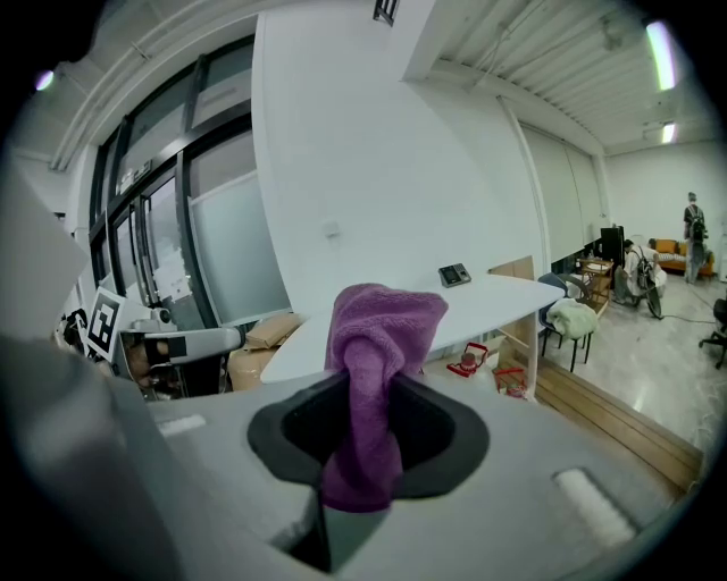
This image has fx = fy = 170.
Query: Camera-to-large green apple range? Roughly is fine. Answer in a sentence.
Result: I'd need a view that shows the large green apple, and this one doesn't.
Query: Point to a crumpled purple terry cloth, then give the depth in cm.
Result: x=381, y=322, 10 centimeters
Query: What's the z-distance of the white tabletop @ x=504, y=301 from the camera? Roughly is fine. Answer in a sentence.
Result: Seen from the camera, the white tabletop @ x=504, y=301 lies at a depth of 57 centimeters.
